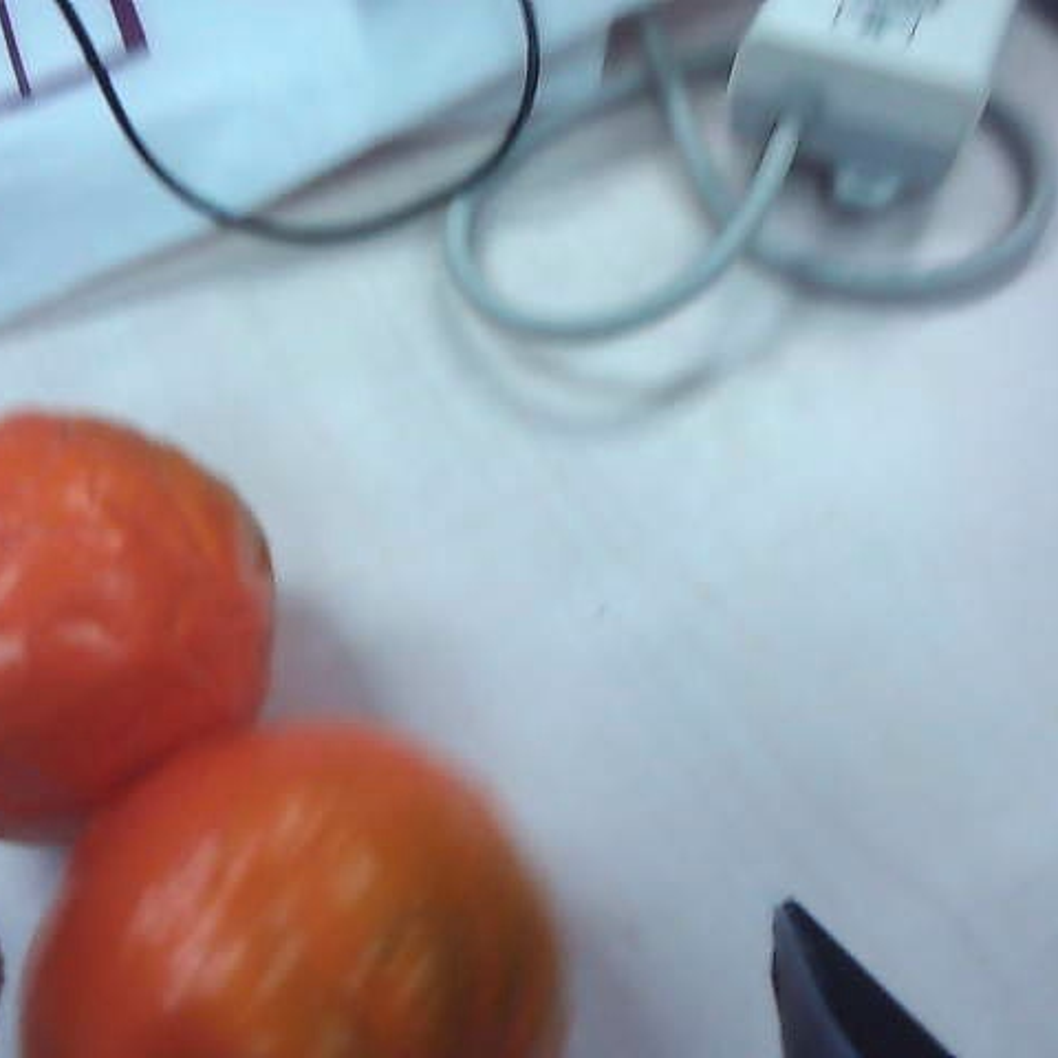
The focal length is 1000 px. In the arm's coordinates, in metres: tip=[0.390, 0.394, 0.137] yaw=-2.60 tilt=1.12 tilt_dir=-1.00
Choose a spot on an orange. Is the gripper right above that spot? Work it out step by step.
Orange: at (45, 616)
Going straight down, the gripper lands at: (418, 971)
Gap right in the picture ~ -0.057 m
Gap up in the picture ~ 0.048 m
Picture right, in the arm's axes = (cos(yaw), sin(yaw)) = (cos(-2.60), sin(-2.60)) = (-0.857, -0.516)
Picture up, in the arm's axes = (-sin(yaw), cos(yaw)) = (0.516, -0.857)
Move = gap right * picture right + gap up * picture up = -0.057 * (-0.857, -0.516) + 0.048 * (0.516, -0.857) = (0.074, -0.012) m
Goal = tip + move = (0.390, 0.394) + (0.074, -0.012) = (0.464, 0.382) m
Length of the move = sqrt(0.074**2 + (-0.012)**2) = 0.075 m
Lined up (within 0.02 m)? 0.075 >= 0.02, so no
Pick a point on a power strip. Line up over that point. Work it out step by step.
Power strip: at (887, 78)
Going straight down, the gripper lands at: (418, 971)
Gap right in the picture ~ 0.097 m
Gap up in the picture ~ 0.192 m
Picture right, in the arm's axes = (cos(yaw), sin(yaw)) = (cos(-2.60), sin(-2.60)) = (-0.857, -0.516)
Picture up, in the arm's axes = (-sin(yaw), cos(yaw)) = (0.516, -0.857)
Move = gap right * picture right + gap up * picture up = 0.097 * (-0.857, -0.516) + 0.192 * (0.516, -0.857) = (0.016, -0.215) m
Goal = tip + move = (0.390, 0.394) + (0.016, -0.215) = (0.406, 0.179) m
Length of the move = sqrt(0.016**2 + (-0.215)**2) = 0.216 m
Lined up already (within 0.02 m)? 0.216 >= 0.02, so no
